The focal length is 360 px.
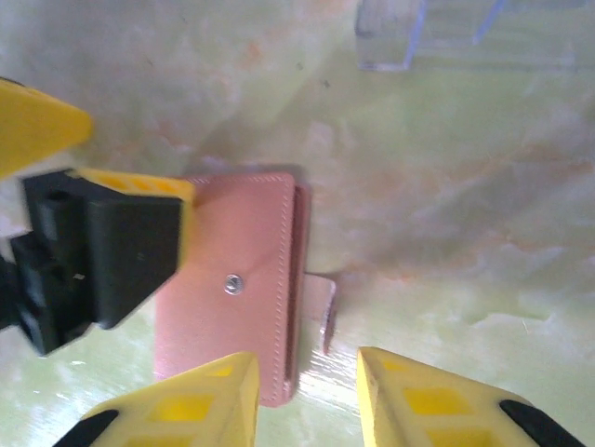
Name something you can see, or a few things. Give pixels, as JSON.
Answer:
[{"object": "clear plastic stand", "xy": [390, 42]}]

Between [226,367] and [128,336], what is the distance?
0.16 m

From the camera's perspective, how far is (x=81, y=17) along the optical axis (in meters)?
0.22

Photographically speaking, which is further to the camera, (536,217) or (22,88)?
(22,88)

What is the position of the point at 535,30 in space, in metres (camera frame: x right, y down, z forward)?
(0.091, -0.075, 0.139)

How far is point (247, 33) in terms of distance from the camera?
0.18 meters

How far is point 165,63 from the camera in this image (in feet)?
0.65

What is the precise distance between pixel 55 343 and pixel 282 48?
0.16 m

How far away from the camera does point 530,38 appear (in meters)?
0.14

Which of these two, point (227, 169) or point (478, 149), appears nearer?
point (478, 149)

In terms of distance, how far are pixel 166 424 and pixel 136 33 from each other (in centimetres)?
21.7

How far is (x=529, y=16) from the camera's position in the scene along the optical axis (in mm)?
139

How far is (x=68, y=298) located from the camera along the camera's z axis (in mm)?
124

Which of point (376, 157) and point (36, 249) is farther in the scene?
point (376, 157)

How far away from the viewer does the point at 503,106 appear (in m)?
0.14

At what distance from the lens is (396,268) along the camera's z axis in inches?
6.25

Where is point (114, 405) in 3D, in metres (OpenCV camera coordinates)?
(-0.034, 0.033, 0.066)

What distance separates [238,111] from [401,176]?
8.8cm
